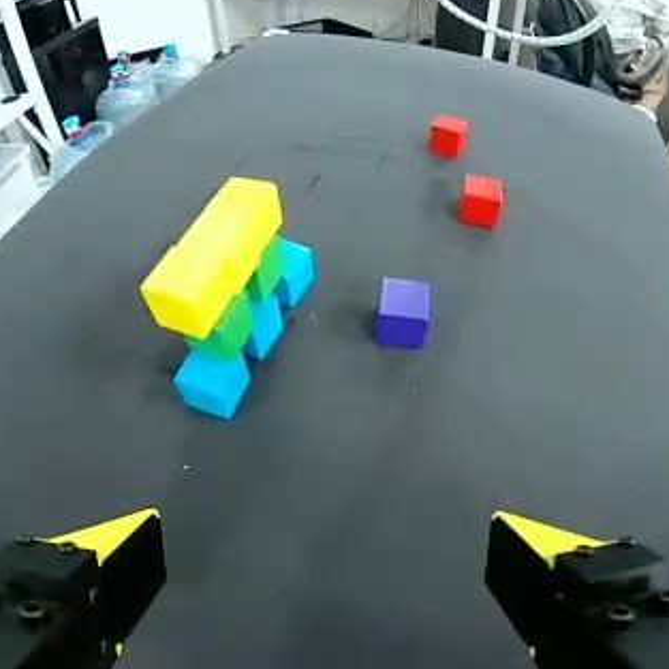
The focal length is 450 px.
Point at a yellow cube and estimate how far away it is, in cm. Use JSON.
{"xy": [187, 291], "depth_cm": 19.6}
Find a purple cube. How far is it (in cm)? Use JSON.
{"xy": [405, 300], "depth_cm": 26.3}
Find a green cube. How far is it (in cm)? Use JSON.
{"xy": [229, 334], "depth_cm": 23.3}
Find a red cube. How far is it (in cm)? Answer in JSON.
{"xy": [481, 199], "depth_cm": 32.3}
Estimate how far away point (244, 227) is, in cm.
22.1
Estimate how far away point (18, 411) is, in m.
0.264
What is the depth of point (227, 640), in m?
0.187
